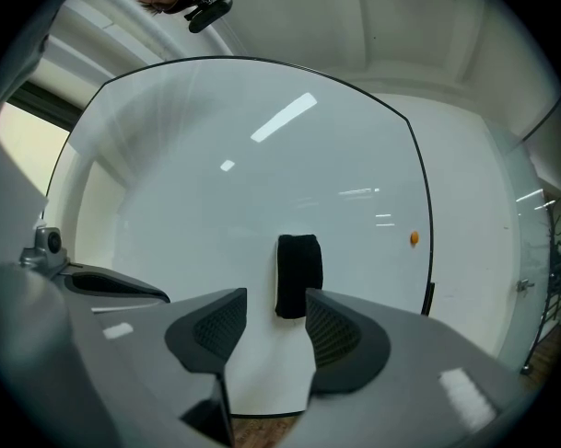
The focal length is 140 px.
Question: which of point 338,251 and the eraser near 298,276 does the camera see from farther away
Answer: Point 338,251.

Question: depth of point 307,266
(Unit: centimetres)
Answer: Around 17 centimetres.

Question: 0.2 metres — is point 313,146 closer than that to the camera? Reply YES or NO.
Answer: NO.

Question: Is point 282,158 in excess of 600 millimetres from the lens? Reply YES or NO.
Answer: NO.

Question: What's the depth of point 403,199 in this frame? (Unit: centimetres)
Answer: Around 28 centimetres.

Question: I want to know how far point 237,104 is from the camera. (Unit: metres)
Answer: Around 0.22 metres.

